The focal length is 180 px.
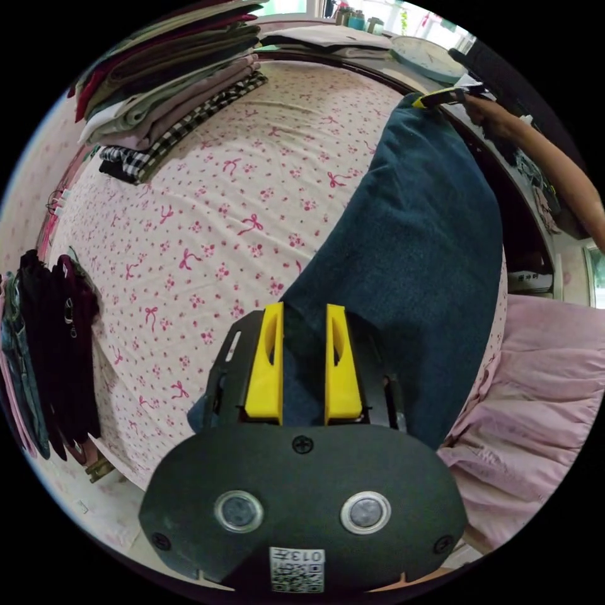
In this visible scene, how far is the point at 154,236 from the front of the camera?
0.189m

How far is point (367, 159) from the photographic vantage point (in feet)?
0.649

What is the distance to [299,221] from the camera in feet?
0.641

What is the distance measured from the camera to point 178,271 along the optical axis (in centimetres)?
19.1

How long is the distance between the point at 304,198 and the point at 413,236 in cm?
13.9

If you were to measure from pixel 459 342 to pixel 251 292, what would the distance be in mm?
272

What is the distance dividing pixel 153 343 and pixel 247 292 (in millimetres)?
162

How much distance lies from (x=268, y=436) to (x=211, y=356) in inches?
7.05

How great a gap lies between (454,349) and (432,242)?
13.9 centimetres

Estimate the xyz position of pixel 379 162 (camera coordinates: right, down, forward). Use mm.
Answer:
(103, -203, 184)

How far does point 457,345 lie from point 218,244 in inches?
13.06

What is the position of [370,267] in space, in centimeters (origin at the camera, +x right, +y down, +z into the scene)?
(6.7, -4.2, 17.4)

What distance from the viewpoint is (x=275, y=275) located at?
0.195m

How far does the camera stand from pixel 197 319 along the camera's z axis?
19.3 centimetres

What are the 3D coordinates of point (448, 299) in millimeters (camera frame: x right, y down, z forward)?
(177, -12, 177)

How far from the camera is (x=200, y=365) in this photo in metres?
0.193

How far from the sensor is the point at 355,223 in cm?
17.6

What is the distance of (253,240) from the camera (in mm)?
194
